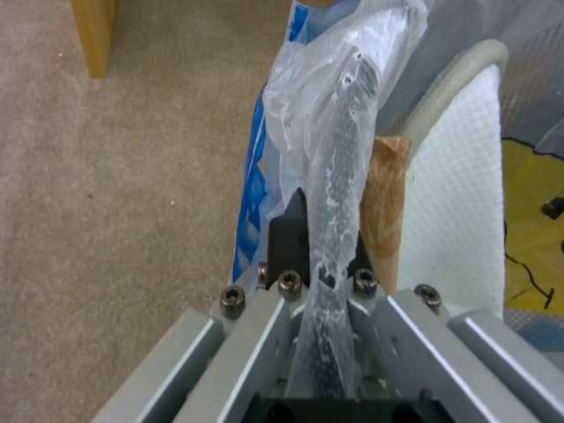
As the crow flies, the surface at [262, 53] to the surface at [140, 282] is 46.4 centimeters.
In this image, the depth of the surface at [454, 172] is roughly 13.0 centimeters.
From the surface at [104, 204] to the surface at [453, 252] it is 42.5 centimeters.
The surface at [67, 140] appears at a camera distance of 43.4 centimeters.
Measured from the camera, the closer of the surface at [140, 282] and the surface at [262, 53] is the surface at [140, 282].
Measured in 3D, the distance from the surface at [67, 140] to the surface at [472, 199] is 52.0 centimeters.
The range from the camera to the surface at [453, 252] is 14.4 centimeters.
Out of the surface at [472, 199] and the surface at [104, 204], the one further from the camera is the surface at [104, 204].
